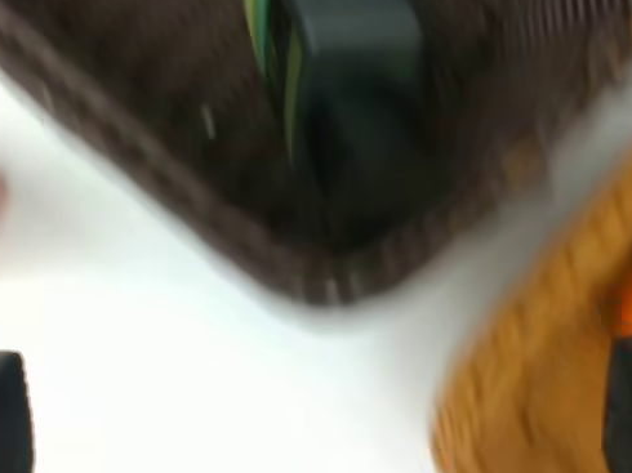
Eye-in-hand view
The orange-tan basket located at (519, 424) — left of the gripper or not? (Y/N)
N

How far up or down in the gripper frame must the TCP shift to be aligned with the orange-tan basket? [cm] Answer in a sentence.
To line the gripper up with the orange-tan basket in its own frame, it must move 11.8 cm down.

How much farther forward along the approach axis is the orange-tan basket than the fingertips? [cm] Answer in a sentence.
In the gripper's forward direction, the gap from the tips to the orange-tan basket measures 13.5 cm.

